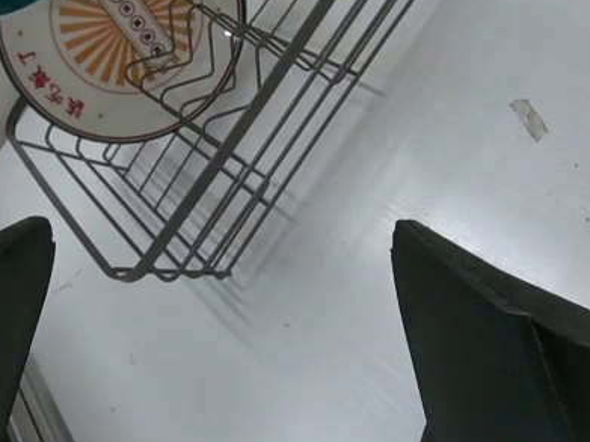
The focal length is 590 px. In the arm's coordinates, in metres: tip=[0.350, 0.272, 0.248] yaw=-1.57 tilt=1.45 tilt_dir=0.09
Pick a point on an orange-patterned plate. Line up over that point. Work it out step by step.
Orange-patterned plate: at (116, 55)
Spot straight below the gripper: (499, 376)
Offset right in the picture ≈ -0.216 m
Offset up in the picture ≈ 0.255 m
Picture right, in the arm's axes = (cos(yaw), sin(yaw)) = (cos(-1.57), sin(-1.57)) = (0.001, -1.000)
Picture up, in the arm's axes = (-sin(yaw), cos(yaw)) = (1.000, 0.001)
Move = offset right * picture right + offset up * picture up = -0.216 * (0.001, -1.000) + 0.255 * (1.000, 0.001) = (0.255, 0.216) m
New position = tip + move = (0.350, 0.272) + (0.255, 0.216) = (0.605, 0.488) m
Distance to move = sqrt(0.255^2 + 0.216^2) = 0.334 m
Lined up already (within 0.02 m)? 0.334 >= 0.02, so no
